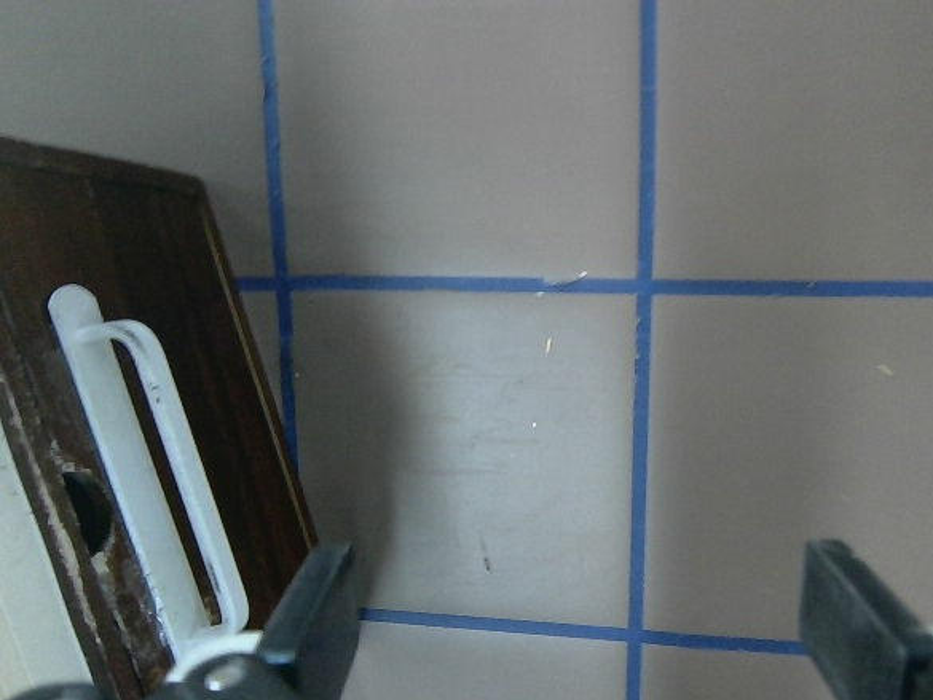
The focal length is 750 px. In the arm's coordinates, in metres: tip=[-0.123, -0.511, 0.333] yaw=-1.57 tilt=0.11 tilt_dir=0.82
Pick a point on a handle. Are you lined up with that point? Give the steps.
Handle: pixel (86, 335)
Where the gripper would land: (593, 373)
Offset right in the image ~ -0.229 m
Offset up in the image ~ 0.038 m
Image right, in the arm's axes = (cos(yaw), sin(yaw)) = (cos(-1.57), sin(-1.57)) = (0.001, -1.000)
Image up, in the arm's axes = (-sin(yaw), cos(yaw)) = (1.000, 0.001)
Move = offset right * image right + offset up * image up = -0.229 * (0.001, -1.000) + 0.038 * (1.000, 0.001) = (0.038, 0.229) m
Goal = tip + move = (-0.123, -0.511) + (0.038, 0.229) = (-0.085, -0.282) m
Distance to move = sqrt(0.038**2 + 0.229**2) = 0.232 m
Lined up (within 0.02 m)? 0.232 >= 0.02, so no
